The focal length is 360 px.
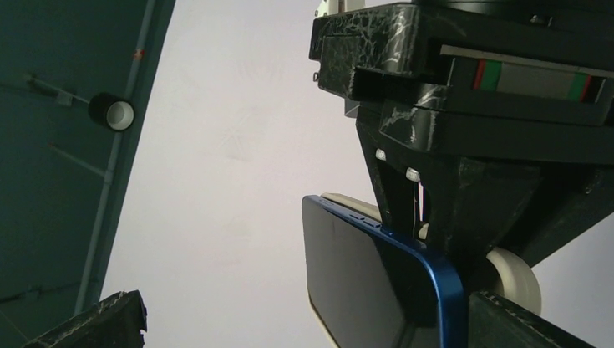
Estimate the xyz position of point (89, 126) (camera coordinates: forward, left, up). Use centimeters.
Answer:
(244.5, 150.4, 32.7)

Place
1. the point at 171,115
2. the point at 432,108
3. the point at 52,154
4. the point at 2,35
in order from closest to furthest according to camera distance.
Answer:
1. the point at 432,108
2. the point at 171,115
3. the point at 2,35
4. the point at 52,154

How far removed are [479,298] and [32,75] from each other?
116.55 inches

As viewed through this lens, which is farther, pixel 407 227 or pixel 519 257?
pixel 407 227

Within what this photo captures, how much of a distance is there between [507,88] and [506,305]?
0.05 meters

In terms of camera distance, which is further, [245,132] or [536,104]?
[245,132]

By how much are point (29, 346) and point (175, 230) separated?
2.119ft

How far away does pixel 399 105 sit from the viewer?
81mm

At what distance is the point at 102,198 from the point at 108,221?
16.1cm

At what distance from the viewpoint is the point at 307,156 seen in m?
0.55

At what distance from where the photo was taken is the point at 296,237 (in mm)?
557

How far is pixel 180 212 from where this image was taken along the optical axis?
26.21 inches

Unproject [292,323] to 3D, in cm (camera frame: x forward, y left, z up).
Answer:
(55.2, 2.2, -23.0)

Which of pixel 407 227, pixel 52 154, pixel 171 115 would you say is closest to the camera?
pixel 407 227

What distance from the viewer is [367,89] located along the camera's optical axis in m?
0.09

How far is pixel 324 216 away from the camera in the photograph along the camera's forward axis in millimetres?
180

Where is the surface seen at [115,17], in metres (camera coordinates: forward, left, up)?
(2.352, 1.268, 1.032)

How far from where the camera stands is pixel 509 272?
98 millimetres

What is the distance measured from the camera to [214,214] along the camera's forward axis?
631mm

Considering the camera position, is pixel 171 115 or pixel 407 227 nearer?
pixel 407 227

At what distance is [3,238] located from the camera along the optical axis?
2.42m

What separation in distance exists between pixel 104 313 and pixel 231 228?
54.6cm

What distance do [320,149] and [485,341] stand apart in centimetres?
46.8
